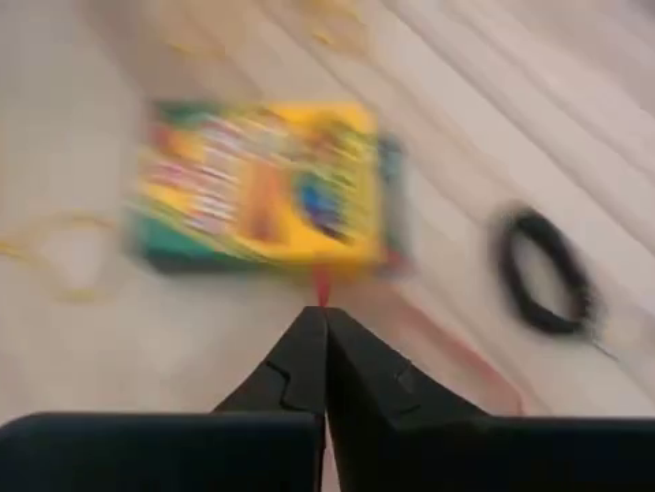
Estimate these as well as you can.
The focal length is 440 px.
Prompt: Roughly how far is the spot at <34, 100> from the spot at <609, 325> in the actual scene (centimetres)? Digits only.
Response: 30.1

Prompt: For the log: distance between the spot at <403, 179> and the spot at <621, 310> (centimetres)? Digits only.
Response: 11.0

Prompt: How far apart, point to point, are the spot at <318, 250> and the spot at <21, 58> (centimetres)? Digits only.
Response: 20.8

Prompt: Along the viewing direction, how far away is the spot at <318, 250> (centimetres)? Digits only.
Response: 17.4

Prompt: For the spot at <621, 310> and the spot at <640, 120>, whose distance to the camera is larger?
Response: spot at <640, 120>

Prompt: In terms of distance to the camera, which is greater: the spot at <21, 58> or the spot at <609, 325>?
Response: spot at <21, 58>

